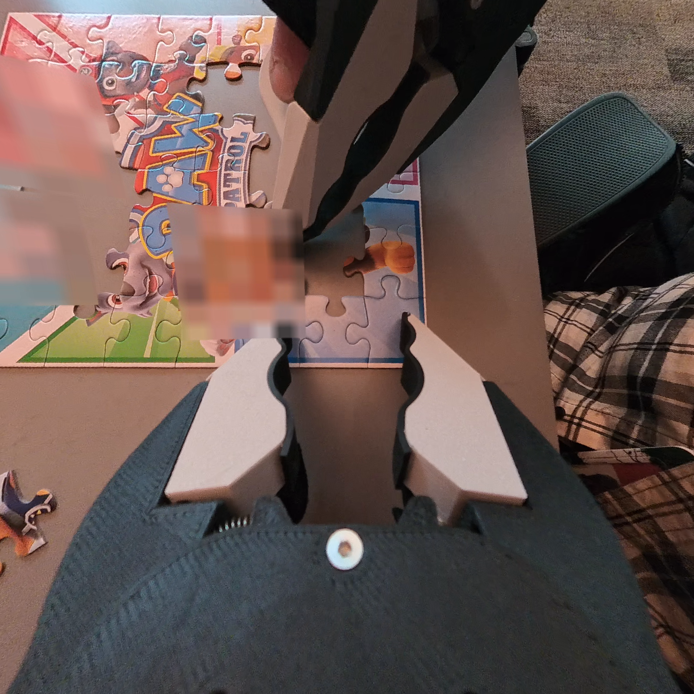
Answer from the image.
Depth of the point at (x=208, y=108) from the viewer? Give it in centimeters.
Roughly 18.1 cm.
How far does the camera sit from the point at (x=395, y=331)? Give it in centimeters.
Around 15.5 cm.
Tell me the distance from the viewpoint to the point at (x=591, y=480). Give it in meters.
Somewhere near 0.219 m.
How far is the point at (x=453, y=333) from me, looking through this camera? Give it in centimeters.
Approximately 15.6 cm.
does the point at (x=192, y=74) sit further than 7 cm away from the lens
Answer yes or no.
Yes.
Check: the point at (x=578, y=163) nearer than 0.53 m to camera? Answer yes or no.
Yes.
